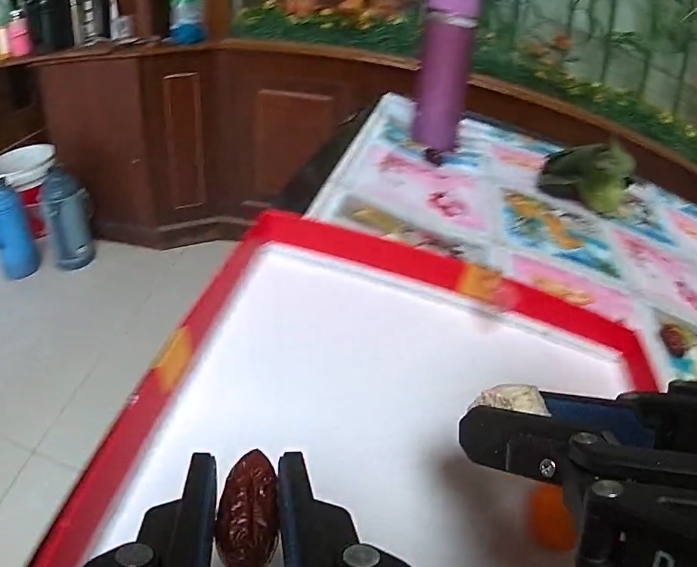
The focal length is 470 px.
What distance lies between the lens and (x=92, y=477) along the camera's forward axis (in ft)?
0.41

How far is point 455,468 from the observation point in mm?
187

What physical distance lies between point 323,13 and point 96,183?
3.109ft

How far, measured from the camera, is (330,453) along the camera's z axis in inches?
7.12

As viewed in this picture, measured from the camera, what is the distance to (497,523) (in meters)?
0.17

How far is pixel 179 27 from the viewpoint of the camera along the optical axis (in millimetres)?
1200

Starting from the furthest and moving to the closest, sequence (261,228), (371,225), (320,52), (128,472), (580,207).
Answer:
(320,52) → (580,207) → (371,225) → (261,228) → (128,472)

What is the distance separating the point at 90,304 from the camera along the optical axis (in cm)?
127.4

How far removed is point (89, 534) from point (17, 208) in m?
1.51

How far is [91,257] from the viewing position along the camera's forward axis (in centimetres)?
144.5

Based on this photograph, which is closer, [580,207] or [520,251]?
[520,251]

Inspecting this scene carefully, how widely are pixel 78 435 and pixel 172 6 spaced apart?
1248 millimetres

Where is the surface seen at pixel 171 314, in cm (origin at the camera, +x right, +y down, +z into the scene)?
(-51.6, 8.6, 129.5)

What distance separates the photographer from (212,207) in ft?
5.18

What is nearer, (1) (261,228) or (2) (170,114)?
(1) (261,228)

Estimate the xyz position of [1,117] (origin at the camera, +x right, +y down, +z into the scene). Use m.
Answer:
(-1.345, -0.751, 1.426)

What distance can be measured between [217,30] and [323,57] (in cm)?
34.5

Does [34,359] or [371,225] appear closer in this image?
[371,225]

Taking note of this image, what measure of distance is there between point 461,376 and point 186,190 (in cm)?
144.3

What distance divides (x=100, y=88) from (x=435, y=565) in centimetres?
150.2

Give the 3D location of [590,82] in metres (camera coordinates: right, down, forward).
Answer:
(0.779, -0.631, 1.209)

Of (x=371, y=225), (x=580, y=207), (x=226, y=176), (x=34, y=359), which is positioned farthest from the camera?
(x=226, y=176)

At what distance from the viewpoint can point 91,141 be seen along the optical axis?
4.355 ft
